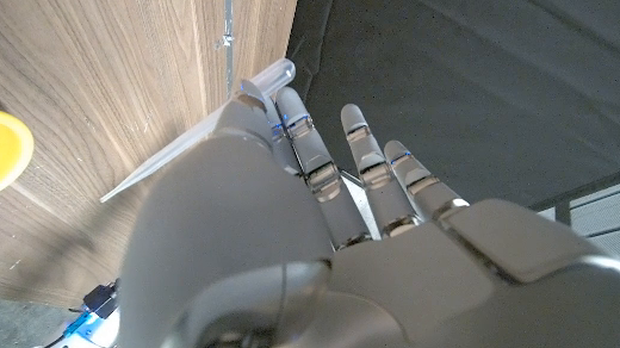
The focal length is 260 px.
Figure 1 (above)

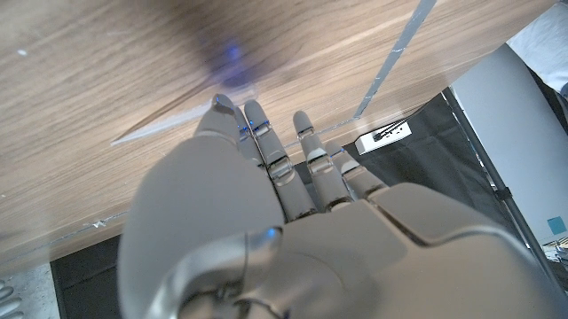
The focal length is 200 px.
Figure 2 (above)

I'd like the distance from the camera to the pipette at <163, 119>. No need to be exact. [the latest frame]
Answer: 18cm
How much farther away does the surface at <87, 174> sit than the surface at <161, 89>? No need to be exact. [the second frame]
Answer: 8cm
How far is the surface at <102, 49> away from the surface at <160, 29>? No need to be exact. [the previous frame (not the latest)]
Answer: 8cm
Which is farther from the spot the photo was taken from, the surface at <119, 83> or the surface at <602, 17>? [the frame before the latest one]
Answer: the surface at <602, 17>
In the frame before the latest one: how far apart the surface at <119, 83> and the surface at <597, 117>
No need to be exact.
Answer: 85cm
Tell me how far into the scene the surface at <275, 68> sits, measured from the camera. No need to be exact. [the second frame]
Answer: 17cm
